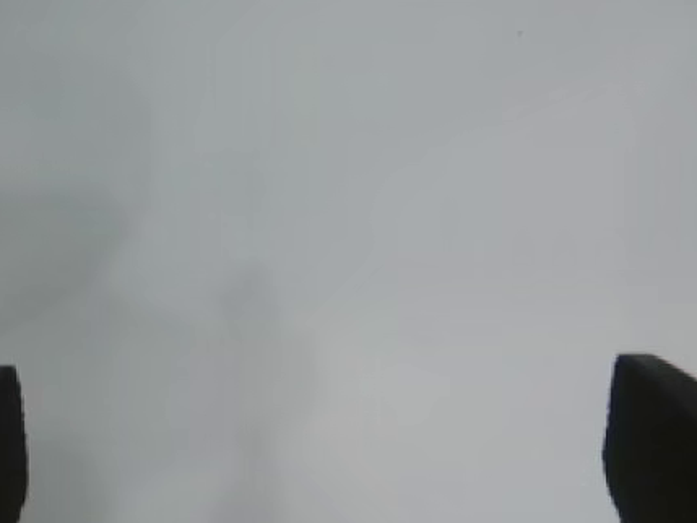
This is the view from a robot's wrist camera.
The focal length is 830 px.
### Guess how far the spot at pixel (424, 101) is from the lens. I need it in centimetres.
43.9 cm

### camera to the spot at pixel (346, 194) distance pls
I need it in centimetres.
40.0 cm

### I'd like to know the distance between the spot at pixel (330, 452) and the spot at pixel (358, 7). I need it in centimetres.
27.8 cm

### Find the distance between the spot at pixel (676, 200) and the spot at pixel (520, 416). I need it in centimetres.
13.9 cm

